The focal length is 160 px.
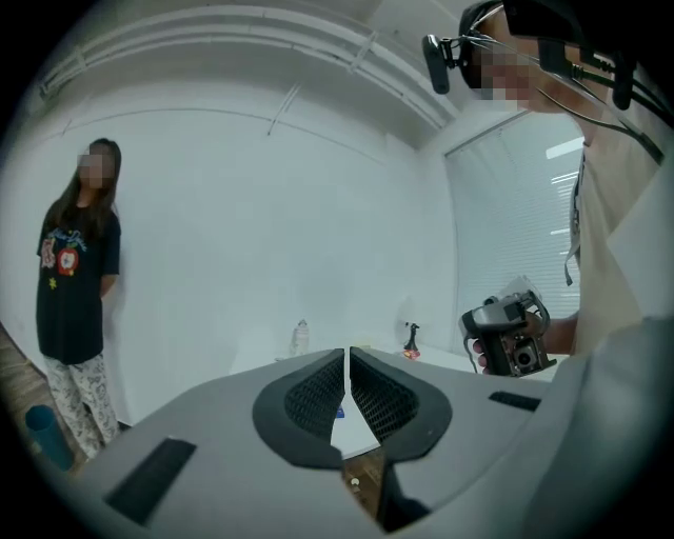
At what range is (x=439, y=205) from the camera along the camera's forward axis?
3.879 feet

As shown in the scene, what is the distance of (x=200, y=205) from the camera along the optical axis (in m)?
0.624

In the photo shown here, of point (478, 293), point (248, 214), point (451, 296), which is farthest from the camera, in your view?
point (451, 296)

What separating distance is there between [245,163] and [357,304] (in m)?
1.070

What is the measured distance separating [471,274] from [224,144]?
1775 mm

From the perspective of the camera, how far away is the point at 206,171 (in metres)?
0.634

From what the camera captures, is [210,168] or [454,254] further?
[454,254]

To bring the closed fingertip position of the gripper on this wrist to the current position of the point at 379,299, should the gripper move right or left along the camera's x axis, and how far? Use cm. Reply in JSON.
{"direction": "right", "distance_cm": 22.9}

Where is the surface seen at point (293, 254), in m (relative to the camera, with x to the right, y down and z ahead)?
(-0.267, -0.082, 0.822)

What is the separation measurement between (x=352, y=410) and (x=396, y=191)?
1.401 meters

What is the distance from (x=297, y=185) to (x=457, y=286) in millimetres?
1249

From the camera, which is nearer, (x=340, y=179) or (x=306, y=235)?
(x=306, y=235)

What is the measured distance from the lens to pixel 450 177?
110.9 cm

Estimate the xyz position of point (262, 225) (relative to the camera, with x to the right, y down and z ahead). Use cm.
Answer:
(-42.1, -22.9, 76.3)

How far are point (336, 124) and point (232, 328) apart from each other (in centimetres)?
156.9

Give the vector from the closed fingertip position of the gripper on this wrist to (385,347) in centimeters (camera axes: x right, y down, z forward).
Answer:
(27.0, 46.5, 86.7)

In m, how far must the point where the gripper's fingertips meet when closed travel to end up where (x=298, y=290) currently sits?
0.753

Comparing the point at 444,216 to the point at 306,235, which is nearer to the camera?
the point at 306,235

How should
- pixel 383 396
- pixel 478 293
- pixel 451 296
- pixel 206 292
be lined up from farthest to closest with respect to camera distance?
pixel 451 296, pixel 478 293, pixel 206 292, pixel 383 396

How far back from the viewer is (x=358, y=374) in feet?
0.308

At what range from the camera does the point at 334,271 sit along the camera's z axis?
35.95 inches

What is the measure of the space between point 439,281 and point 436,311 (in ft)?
0.741

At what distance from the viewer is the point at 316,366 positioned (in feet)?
0.266

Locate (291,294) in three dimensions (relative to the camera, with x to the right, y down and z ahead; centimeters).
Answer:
(-27.3, 12.8, 80.2)

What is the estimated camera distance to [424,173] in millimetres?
1335

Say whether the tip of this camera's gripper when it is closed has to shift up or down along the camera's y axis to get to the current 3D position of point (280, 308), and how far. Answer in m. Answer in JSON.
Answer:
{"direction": "down", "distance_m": 0.148}

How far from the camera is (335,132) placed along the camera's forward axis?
1001 mm
